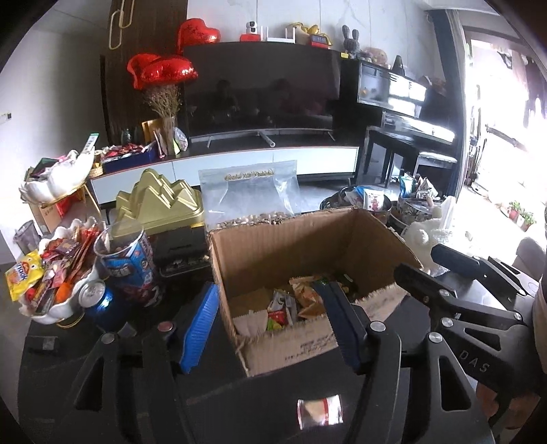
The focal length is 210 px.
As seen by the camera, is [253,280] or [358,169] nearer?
[253,280]

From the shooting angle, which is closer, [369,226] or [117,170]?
[369,226]

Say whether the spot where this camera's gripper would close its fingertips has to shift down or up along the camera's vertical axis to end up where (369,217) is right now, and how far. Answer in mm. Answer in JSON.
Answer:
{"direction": "up", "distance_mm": 58}

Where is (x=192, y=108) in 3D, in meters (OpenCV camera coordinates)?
(-0.547, -0.867, 1.215)

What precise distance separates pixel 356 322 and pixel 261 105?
157.8 centimetres

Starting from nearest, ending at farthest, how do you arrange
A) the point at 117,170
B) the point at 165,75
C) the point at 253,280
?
1. the point at 253,280
2. the point at 165,75
3. the point at 117,170

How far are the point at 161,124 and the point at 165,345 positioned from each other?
1556mm

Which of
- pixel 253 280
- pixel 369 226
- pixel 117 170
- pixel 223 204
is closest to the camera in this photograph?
pixel 369 226

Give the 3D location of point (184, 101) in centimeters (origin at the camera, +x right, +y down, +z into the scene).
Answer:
(-59.3, -89.1, 114.9)

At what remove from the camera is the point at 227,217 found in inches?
17.44

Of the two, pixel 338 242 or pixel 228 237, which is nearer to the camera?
pixel 228 237

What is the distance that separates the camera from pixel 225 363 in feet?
0.847

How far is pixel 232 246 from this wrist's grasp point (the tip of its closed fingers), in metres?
0.156

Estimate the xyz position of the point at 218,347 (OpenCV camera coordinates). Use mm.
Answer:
(-80, 176, 278)

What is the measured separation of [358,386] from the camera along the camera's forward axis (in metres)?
0.220

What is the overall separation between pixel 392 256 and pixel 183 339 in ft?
0.919

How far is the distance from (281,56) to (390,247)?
1.518 meters

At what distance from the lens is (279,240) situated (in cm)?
29.7

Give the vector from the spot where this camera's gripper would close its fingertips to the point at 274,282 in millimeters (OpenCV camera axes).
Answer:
(6, 52, 221)

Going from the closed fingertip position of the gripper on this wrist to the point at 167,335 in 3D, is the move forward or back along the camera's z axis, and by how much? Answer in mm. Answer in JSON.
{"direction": "back", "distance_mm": 61}

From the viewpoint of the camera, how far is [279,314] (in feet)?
0.975

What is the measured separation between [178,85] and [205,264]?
137.3 centimetres

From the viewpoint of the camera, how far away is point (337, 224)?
0.317m

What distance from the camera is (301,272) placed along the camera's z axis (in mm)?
357

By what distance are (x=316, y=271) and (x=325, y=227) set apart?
9.8cm

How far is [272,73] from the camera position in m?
1.181

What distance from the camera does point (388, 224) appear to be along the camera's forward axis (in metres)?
0.513
